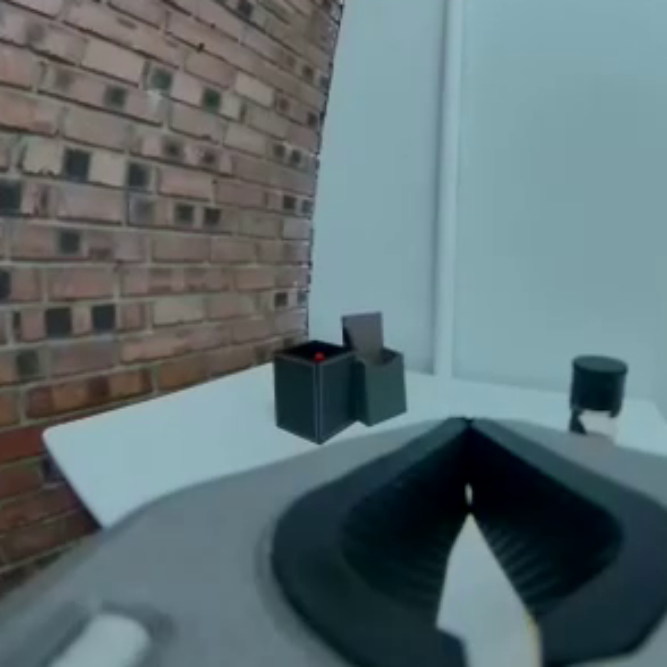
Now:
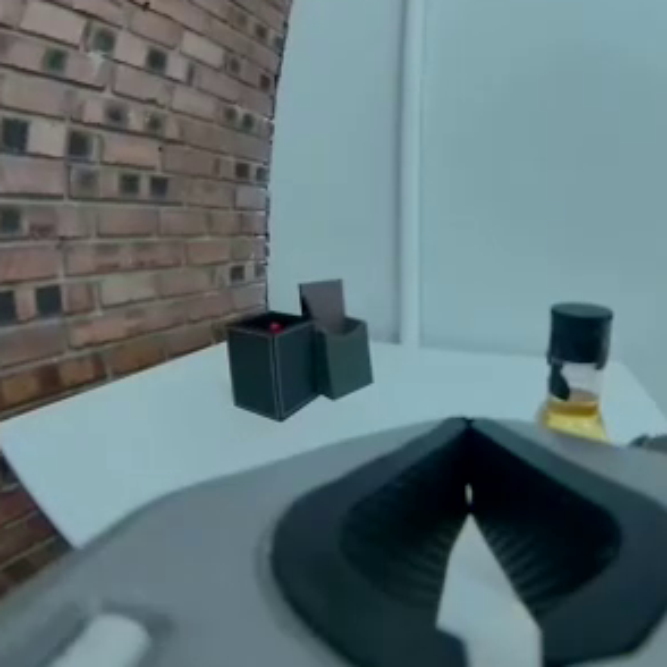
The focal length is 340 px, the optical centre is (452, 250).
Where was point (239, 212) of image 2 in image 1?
[285, 242]
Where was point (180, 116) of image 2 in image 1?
[232, 152]
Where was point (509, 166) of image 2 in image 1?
[543, 205]
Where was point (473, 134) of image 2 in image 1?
[508, 174]
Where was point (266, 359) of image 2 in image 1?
[309, 386]
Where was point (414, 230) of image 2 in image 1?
[450, 265]
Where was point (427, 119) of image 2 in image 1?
[464, 159]
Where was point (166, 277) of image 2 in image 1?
[215, 301]
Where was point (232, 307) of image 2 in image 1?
[274, 331]
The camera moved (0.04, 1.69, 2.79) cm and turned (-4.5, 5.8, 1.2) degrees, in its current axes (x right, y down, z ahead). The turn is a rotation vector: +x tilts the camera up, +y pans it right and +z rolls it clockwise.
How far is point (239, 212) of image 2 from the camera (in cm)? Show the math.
Same point in image 1: (285, 242)
Lens distortion: too large to triangulate
Depth ≈ 69.8 cm
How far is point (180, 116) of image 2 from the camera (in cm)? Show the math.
Same point in image 1: (232, 152)
Lens distortion: too large to triangulate
Depth ≈ 52.5 cm
